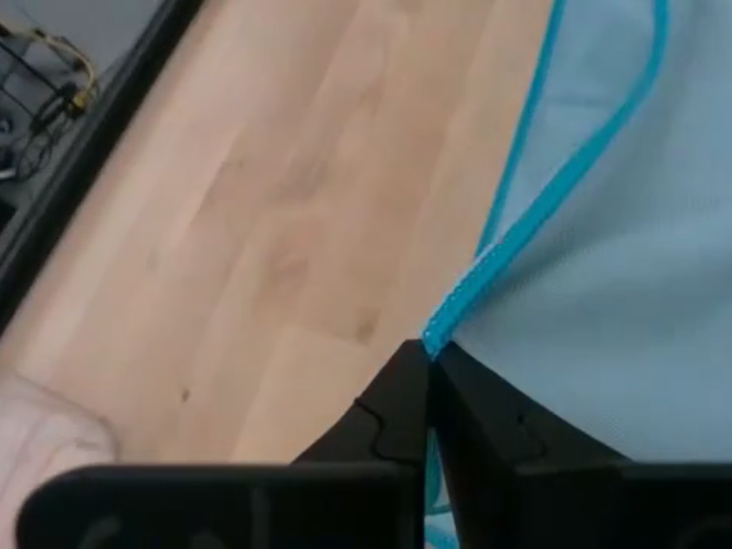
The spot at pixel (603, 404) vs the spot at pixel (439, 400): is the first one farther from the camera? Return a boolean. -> true
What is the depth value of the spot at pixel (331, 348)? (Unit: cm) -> About 22.3 cm from the camera.
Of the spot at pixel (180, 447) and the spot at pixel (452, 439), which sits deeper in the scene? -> My answer is the spot at pixel (180, 447).
